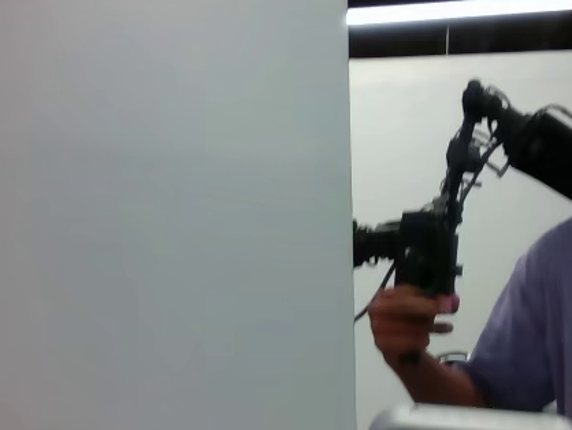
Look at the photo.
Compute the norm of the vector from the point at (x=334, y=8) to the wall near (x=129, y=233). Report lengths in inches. Approx. 13.1 inches.
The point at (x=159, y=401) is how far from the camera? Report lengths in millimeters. Approx. 783 millimeters.
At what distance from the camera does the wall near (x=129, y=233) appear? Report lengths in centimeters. Approx. 83.0 centimeters.
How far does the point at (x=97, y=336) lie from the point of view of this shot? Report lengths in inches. Approx. 31.5 inches.
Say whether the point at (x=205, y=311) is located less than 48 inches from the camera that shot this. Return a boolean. True
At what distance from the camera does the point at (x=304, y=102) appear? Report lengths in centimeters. Approx. 88.4 centimeters.
